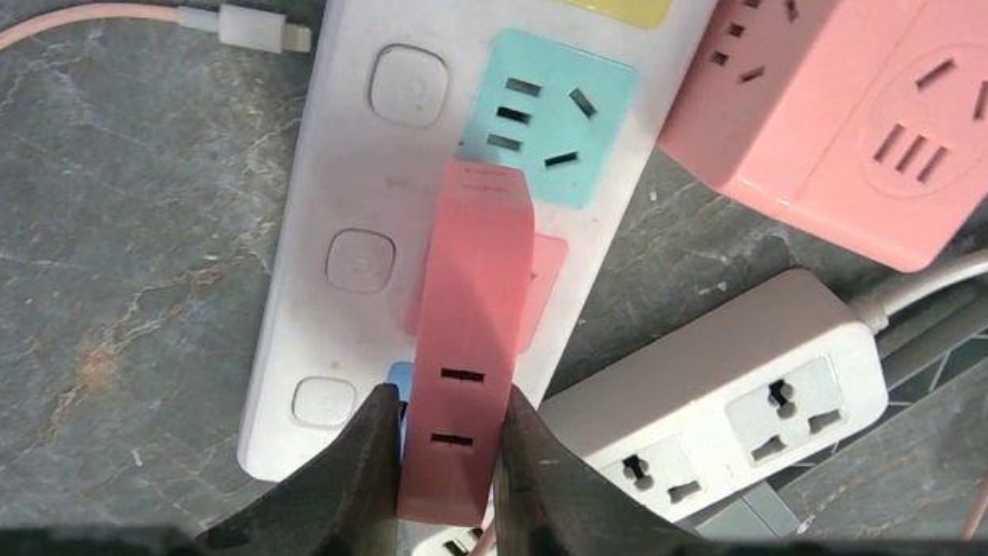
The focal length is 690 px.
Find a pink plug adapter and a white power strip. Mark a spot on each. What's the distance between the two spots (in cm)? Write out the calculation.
Pink plug adapter: pixel (895, 55), depth ~ 12.8 cm
White power strip: pixel (753, 386), depth ~ 20.5 cm
Difference in the image plane ~ 7.1 cm
Depth difference = 20.5 - 12.8 = 7.7 cm
Total distance = sqrt(difference in the image plane**2 + depth difference**2) = sqrt(7.1**2 + 7.7**2) = 10.5 cm
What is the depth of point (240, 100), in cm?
17.2
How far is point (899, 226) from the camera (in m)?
0.148
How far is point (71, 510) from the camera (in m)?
0.231
